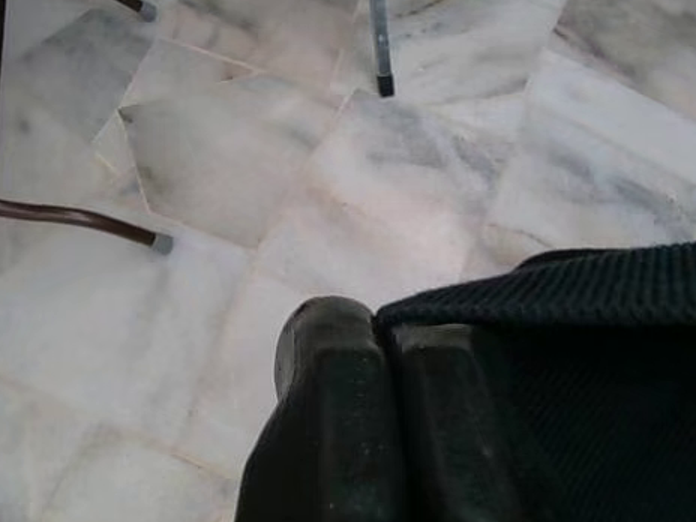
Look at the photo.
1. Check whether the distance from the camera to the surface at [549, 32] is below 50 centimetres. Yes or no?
no
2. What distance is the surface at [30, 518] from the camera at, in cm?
64.4 centimetres
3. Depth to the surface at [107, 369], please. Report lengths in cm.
72.1 centimetres
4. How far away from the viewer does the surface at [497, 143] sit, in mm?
902 millimetres
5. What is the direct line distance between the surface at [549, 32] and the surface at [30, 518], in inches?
40.1 inches
